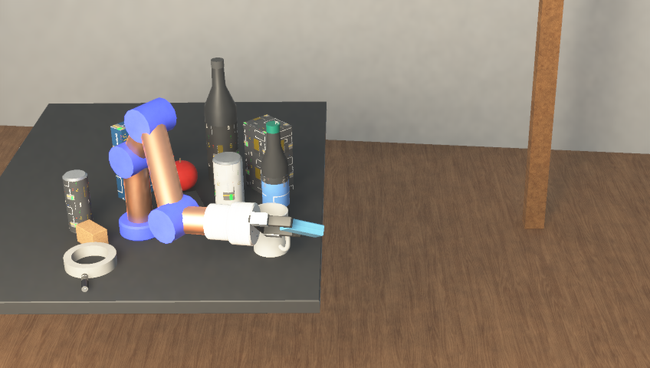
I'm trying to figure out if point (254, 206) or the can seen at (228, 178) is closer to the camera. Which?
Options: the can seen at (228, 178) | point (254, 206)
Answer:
point (254, 206)
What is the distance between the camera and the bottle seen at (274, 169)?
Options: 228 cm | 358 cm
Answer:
228 cm
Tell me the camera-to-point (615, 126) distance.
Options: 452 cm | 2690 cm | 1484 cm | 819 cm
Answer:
452 cm
